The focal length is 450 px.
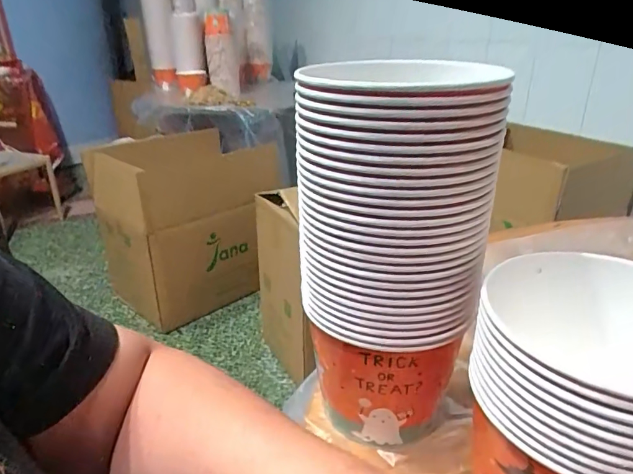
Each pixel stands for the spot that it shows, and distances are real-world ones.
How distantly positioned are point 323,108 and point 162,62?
2262 mm

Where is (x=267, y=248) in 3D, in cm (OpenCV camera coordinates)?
(-16.5, 3.9, 151.7)

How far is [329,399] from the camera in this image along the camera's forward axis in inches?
17.45

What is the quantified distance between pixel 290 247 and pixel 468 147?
1127 mm

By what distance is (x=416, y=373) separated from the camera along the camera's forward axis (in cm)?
38.8

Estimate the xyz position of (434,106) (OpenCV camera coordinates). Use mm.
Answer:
(72, -80, 273)

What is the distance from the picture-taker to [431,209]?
312mm

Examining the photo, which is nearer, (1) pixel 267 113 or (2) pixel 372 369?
(2) pixel 372 369

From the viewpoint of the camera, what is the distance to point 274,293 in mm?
1615

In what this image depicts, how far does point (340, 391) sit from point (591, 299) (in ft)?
0.761

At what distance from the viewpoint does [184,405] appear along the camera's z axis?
290 millimetres

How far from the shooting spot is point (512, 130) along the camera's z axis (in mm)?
1300

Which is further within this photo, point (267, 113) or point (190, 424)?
point (267, 113)

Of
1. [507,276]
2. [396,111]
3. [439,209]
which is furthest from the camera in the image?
[507,276]

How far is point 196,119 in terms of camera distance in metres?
2.168

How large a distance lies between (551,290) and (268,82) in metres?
2.392

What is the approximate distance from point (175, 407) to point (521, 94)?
1.757 meters

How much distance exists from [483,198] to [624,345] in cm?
17.2

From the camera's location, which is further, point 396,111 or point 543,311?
point 543,311

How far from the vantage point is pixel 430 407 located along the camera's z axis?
1.383ft

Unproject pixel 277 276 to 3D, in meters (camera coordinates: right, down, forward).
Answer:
(-0.134, 0.137, 1.551)

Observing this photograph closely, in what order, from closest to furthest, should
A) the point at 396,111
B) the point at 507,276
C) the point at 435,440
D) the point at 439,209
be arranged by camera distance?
1. the point at 396,111
2. the point at 439,209
3. the point at 507,276
4. the point at 435,440

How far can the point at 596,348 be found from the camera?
1.216 ft
